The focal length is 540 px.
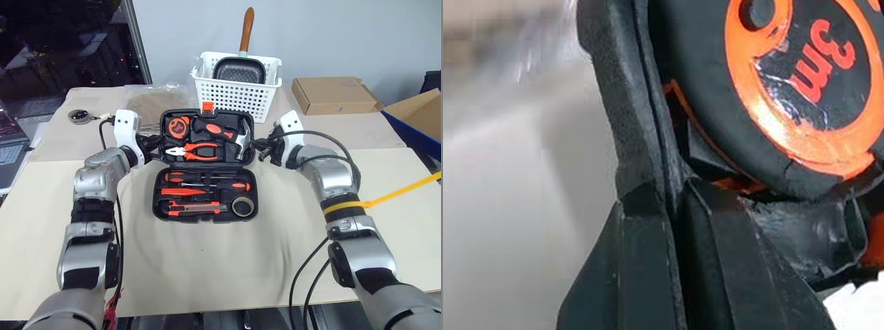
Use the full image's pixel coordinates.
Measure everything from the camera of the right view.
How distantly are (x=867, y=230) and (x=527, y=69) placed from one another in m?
0.122

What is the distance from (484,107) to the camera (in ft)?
0.587

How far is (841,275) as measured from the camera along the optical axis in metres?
0.122

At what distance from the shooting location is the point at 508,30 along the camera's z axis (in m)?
0.190

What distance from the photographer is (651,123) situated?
95 millimetres

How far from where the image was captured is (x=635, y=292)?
0.212 feet

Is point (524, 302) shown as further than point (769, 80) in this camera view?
Yes

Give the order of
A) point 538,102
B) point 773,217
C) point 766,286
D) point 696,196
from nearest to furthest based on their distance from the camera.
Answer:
point 766,286 < point 696,196 < point 773,217 < point 538,102

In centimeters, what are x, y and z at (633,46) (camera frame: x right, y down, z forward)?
(-0.5, -2.1, 9.6)

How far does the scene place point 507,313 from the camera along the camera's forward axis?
0.155m

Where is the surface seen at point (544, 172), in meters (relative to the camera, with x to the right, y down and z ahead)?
(-0.045, 0.003, 0.198)

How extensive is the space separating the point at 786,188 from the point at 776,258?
33mm

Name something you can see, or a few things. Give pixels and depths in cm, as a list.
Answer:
- orange-and-black tape measure (804,64): 10.7 cm

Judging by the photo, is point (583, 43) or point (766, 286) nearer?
point (766, 286)

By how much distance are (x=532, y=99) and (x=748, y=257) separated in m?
0.138

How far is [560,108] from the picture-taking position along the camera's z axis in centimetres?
21.3

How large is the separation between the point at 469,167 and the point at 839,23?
0.438 feet

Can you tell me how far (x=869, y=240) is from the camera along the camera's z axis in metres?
0.126
